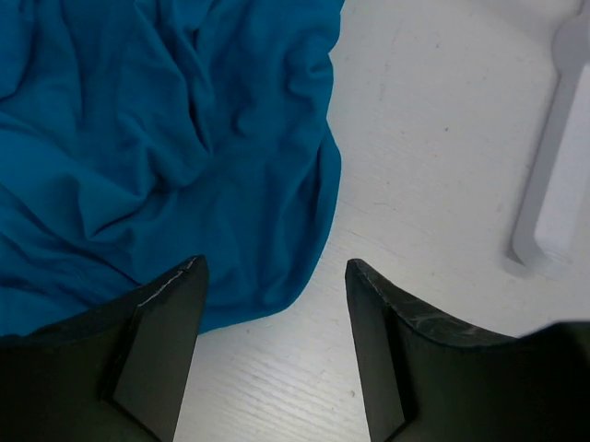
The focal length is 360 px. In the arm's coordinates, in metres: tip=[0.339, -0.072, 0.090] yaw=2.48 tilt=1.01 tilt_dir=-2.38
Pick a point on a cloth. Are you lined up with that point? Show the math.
Cloth: pixel (167, 138)
Where the gripper would land if it went straight down: (254, 265)
Error right in the image ~ -0.051 m
Error up in the image ~ 0.068 m
Image right, in the arm's axes = (cos(yaw), sin(yaw)) = (cos(2.48), sin(2.48)) = (-0.789, 0.614)
Image up, in the arm's axes = (-sin(yaw), cos(yaw)) = (-0.614, -0.789)
Move = error right * image right + error up * image up = -0.051 * (-0.789, 0.614) + 0.068 * (-0.614, -0.789) = (-0.002, -0.085) m
Goal = tip + move = (0.339, -0.072) + (-0.002, -0.085) = (0.337, -0.157) m
Distance to move = sqrt((-0.002)**2 + (-0.085)**2) = 0.085 m
Lined up (within 0.02 m)? 0.085 >= 0.02, so no
